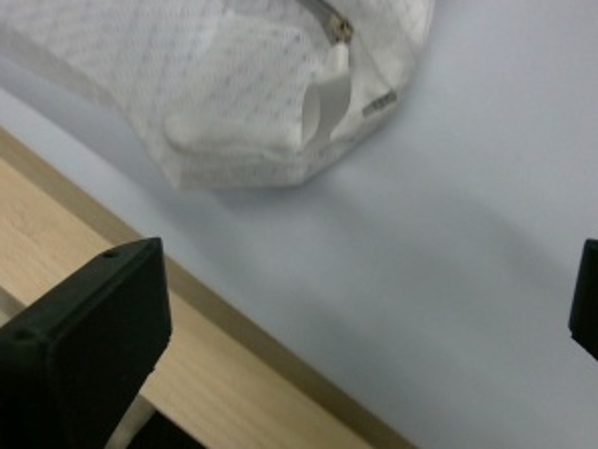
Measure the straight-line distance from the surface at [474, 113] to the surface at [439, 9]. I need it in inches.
1.8 inches
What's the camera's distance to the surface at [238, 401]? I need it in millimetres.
154 millimetres
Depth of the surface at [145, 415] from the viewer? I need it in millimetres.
159 millimetres
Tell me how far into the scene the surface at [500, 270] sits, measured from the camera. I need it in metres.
0.159 metres
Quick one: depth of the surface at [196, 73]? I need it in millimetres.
171 millimetres
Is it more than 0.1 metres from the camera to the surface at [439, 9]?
Yes
